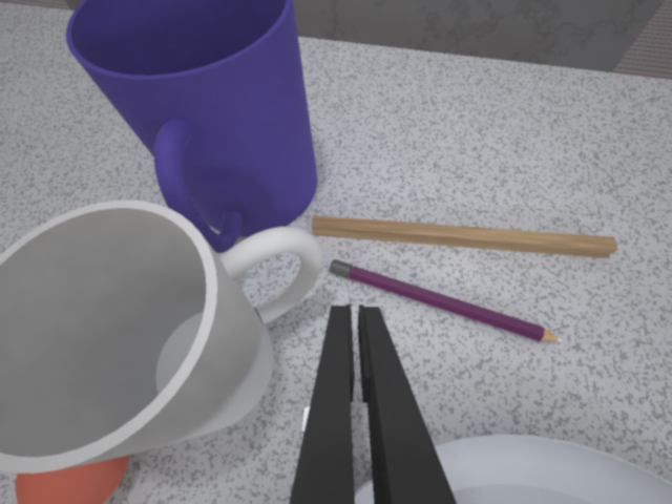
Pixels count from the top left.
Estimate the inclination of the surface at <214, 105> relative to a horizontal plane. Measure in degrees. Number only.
89
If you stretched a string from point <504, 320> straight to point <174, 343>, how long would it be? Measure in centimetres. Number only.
17.9
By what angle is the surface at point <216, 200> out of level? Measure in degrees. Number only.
89
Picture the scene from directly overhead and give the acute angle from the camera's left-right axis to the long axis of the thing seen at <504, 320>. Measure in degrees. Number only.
21
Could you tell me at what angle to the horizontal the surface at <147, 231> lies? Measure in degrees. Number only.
88
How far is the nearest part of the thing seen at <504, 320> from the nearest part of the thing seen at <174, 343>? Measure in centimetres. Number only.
2.7
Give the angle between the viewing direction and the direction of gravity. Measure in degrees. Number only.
27
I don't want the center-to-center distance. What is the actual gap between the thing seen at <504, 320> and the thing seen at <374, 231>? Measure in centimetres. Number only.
1.8
